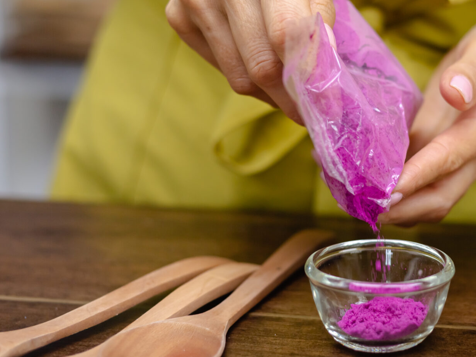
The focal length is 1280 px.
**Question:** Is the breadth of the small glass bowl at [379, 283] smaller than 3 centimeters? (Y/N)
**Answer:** N

